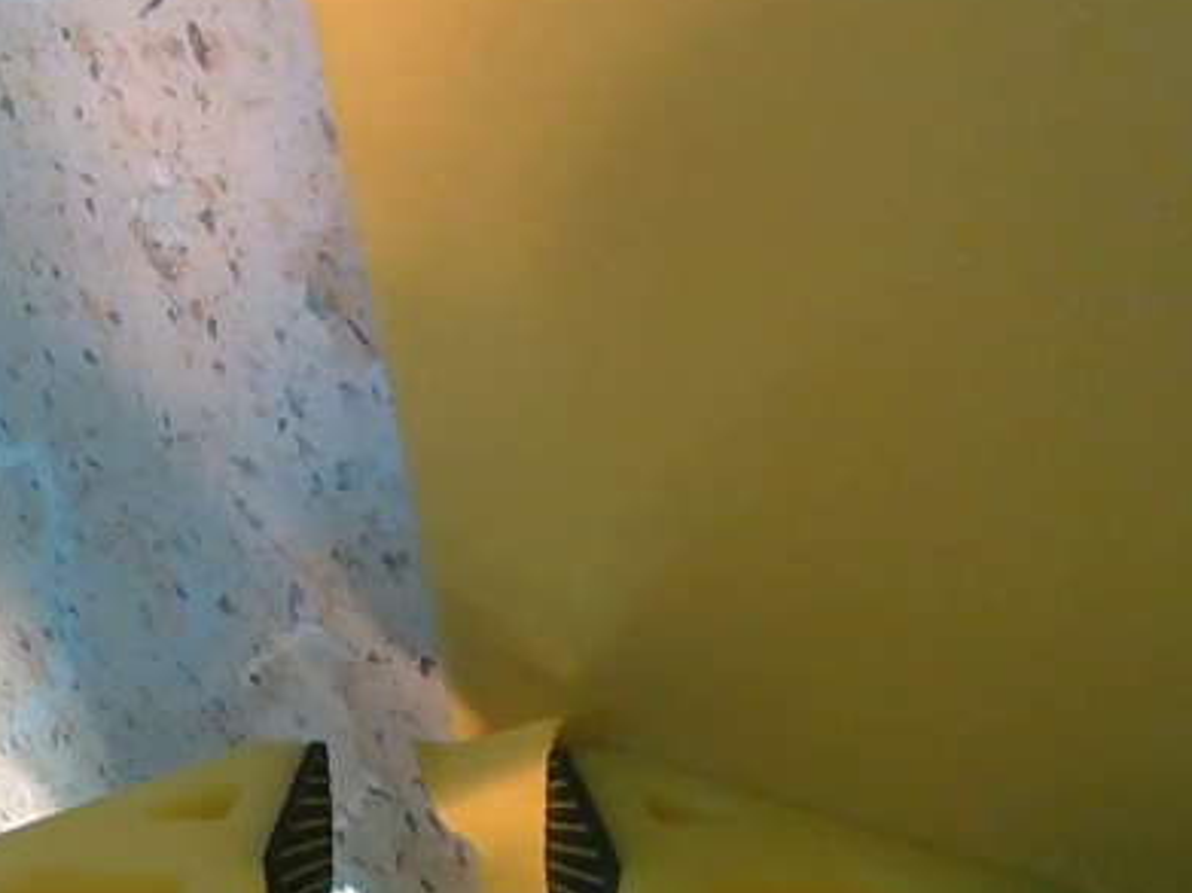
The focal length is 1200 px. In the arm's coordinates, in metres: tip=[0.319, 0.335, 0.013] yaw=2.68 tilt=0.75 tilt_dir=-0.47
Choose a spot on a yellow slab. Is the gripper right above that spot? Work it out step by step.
Yellow slab: pixel (858, 38)
Going straight down, the gripper lands at: (481, 767)
Gap right in the picture ~ 0.022 m
Gap up in the picture ~ 0.060 m
Picture right, in the arm's axes = (cos(yaw), sin(yaw)) = (cos(2.68), sin(2.68)) = (-0.895, 0.445)
Picture up, in the arm's axes = (-sin(yaw), cos(yaw)) = (-0.445, -0.895)
Move = gap right * picture right + gap up * picture up = 0.022 * (-0.895, 0.445) + 0.060 * (-0.445, -0.895) = (-0.046, -0.044) m
Target = tip + move = (0.319, 0.335) + (-0.046, -0.044) = (0.273, 0.291) m
Distance to move = sqrt((-0.046)**2 + (-0.044)**2) = 0.064 m
Lined up (within 0.02 m)? 0.064 >= 0.02, so no
